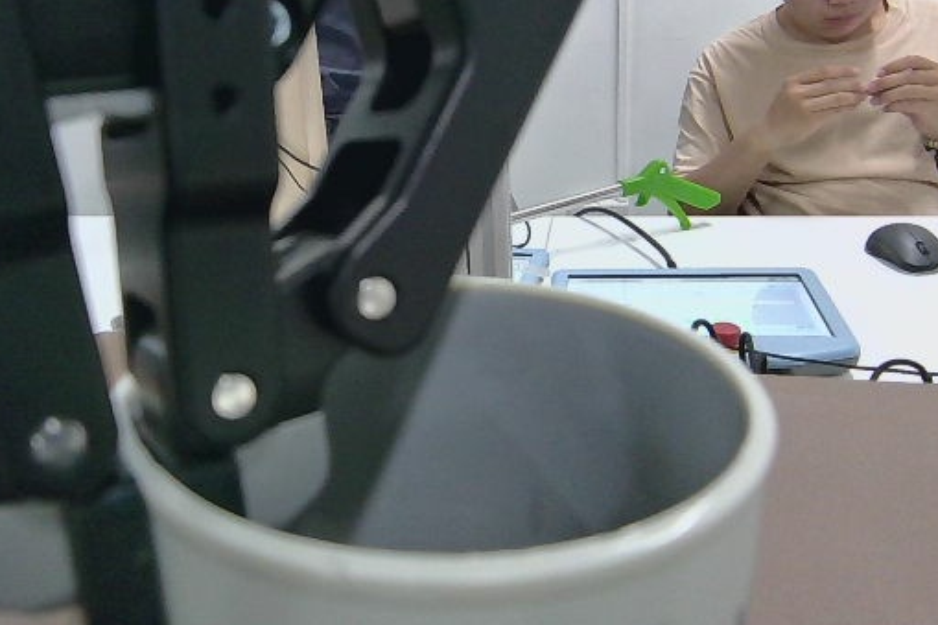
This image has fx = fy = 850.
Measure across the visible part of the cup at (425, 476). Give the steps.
Real span ≈ 7.0 cm
Endpoints: (135, 476), (765, 476)
Span in the image = 765 - 135 = 630 px
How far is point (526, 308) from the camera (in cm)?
14.0
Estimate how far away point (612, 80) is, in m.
2.43
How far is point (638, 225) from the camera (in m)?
1.24
